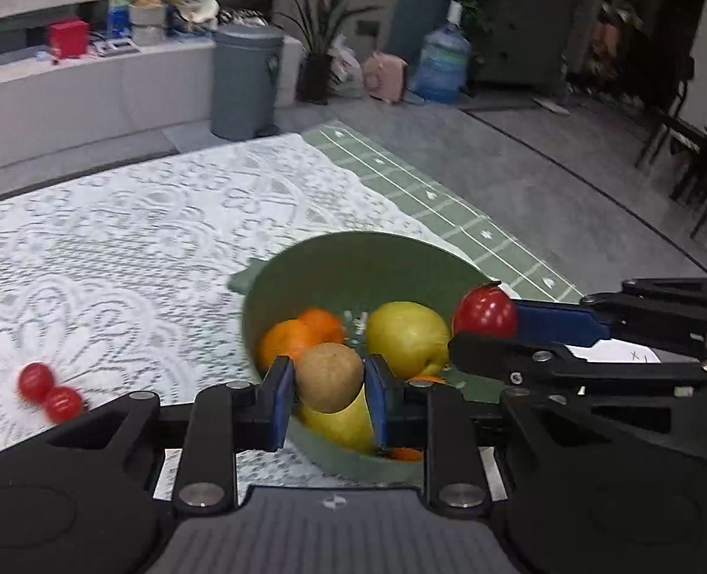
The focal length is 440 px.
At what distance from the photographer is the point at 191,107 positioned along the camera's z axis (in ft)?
4.962

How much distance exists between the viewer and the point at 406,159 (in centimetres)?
165.9

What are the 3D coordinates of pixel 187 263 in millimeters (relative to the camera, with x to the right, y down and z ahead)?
(-158, -21, 401)

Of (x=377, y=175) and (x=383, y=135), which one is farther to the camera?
(x=383, y=135)

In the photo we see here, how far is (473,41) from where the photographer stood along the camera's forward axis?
7.467 feet

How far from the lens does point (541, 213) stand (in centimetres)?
156.4

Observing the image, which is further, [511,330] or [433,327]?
[433,327]

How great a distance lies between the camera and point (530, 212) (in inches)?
60.90

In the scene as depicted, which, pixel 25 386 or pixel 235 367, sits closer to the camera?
pixel 25 386

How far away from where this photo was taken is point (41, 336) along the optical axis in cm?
30.0

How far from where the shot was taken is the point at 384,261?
1.182 feet

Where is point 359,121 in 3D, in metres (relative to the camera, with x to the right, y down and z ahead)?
(0.030, -0.726, 1.863)

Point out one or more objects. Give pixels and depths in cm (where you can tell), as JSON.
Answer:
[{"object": "green mat", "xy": [450, 209], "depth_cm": 57.3}, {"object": "grey bin", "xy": [246, 81], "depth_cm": 137.0}, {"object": "lace cloth", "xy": [94, 250]}, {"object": "brown kiwi", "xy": [330, 376], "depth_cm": 14.6}, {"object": "green bowl", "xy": [361, 256], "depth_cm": 35.5}, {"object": "water jug", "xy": [441, 63]}]

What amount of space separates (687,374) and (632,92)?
5.379 metres

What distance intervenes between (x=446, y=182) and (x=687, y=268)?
1.174 metres

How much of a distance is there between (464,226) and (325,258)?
26.6cm

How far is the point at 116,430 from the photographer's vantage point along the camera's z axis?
82mm

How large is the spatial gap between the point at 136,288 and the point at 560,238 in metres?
1.434
